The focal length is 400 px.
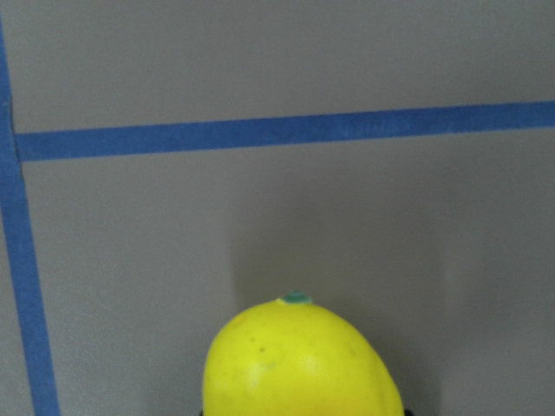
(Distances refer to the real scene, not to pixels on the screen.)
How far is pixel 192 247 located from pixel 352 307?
0.068m

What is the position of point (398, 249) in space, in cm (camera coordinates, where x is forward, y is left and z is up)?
(15.8, -4.8, -1.6)

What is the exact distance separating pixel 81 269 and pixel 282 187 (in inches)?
3.27

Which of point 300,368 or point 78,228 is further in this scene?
point 78,228

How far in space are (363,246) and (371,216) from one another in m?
0.012

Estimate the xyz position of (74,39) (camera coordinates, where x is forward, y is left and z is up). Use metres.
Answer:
(0.142, 0.072, 0.060)

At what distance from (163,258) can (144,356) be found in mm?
41

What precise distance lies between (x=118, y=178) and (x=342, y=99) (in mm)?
88

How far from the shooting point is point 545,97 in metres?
0.151

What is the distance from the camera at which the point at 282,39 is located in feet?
0.474

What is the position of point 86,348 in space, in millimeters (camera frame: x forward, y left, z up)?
(159, 76, -55)

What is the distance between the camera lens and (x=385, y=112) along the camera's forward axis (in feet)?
0.492

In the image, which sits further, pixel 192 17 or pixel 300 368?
pixel 192 17

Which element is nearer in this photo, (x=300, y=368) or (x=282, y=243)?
(x=300, y=368)

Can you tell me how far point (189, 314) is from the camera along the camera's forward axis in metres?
0.159

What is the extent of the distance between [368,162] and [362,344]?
0.066m

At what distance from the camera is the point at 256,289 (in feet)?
0.520

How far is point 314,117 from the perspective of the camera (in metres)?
0.149

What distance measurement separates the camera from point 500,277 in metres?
0.162

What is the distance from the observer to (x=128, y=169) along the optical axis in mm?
149

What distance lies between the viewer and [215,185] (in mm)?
152
